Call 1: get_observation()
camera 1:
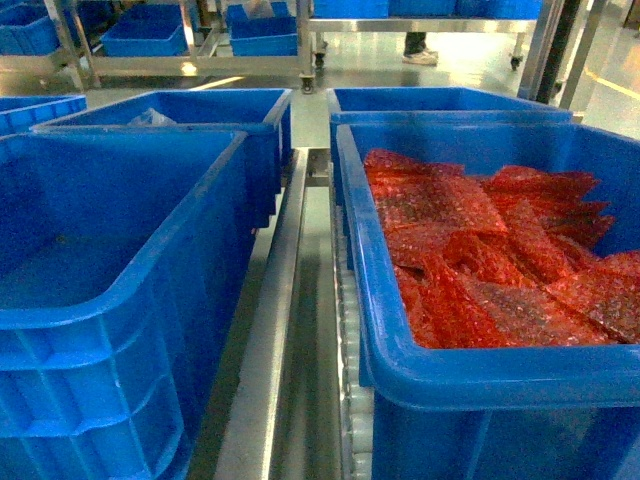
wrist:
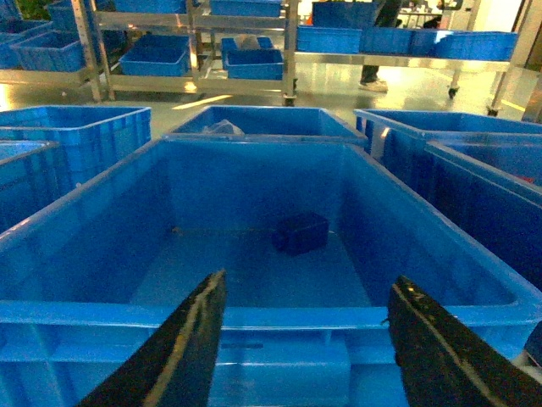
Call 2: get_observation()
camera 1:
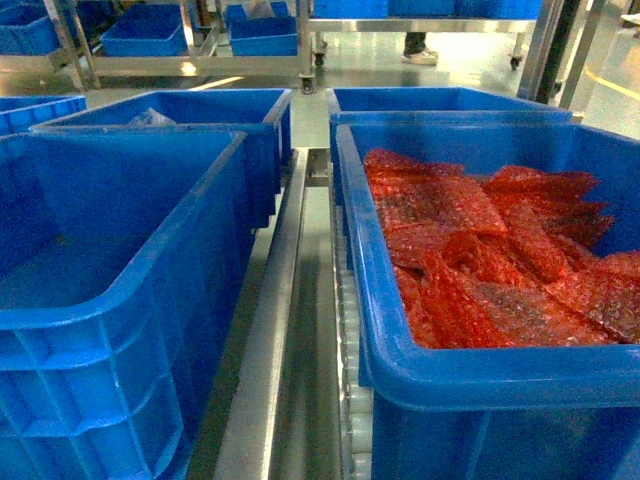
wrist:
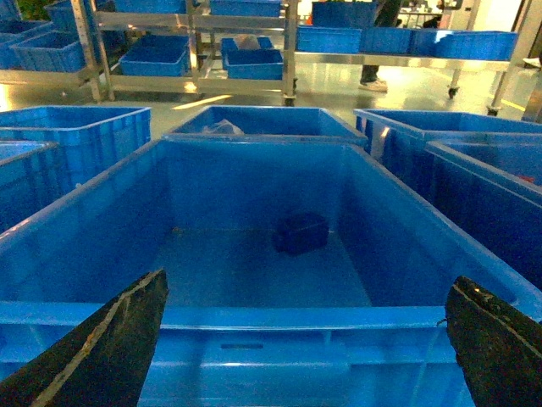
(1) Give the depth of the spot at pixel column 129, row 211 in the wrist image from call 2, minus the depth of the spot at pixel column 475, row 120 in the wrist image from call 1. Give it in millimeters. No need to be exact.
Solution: -556
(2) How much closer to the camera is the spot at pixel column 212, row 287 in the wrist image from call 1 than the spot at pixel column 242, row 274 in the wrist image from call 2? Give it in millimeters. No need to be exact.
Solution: 389
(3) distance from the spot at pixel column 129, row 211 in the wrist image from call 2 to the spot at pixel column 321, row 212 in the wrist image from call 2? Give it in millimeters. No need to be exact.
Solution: 307
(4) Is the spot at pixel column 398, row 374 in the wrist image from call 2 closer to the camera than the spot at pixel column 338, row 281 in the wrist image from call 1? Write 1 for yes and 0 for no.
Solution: 1
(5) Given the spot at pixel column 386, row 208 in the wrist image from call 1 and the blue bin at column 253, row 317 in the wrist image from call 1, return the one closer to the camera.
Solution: blue bin at column 253, row 317 in the wrist image from call 1
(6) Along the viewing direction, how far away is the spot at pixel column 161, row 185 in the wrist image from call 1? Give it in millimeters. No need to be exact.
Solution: 524
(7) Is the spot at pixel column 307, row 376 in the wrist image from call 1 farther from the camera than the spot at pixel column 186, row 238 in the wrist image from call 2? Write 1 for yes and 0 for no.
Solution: 0
